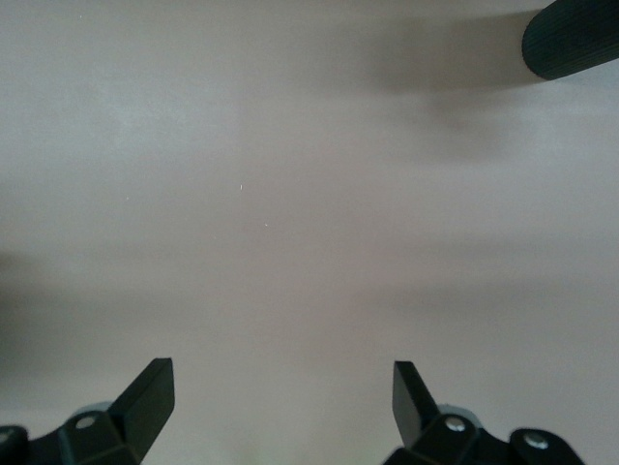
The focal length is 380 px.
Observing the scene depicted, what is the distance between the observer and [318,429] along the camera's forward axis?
2.087ft

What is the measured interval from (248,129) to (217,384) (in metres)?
0.414

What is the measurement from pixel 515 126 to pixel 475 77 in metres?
0.093

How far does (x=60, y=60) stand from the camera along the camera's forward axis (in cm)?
52.5

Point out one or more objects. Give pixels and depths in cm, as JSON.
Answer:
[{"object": "black cylinder", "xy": [571, 40], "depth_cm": 41.7}]

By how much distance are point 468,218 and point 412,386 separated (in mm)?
491

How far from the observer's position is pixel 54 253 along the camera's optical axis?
0.578 m

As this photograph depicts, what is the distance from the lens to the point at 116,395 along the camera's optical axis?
24.64 inches

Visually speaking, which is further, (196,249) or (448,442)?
(196,249)

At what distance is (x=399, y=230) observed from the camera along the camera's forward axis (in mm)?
570

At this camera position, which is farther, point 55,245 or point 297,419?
point 297,419

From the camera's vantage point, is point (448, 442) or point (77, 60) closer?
point (448, 442)

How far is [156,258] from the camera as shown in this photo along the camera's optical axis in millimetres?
580

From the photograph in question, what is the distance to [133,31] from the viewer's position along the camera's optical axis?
51.8 centimetres

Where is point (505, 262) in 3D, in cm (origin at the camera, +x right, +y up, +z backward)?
(30.1, -4.4, -57.9)

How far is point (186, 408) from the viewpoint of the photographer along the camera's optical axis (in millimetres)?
630

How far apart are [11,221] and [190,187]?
11.18 inches

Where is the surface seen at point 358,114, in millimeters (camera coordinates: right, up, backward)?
(67, 171, -538)
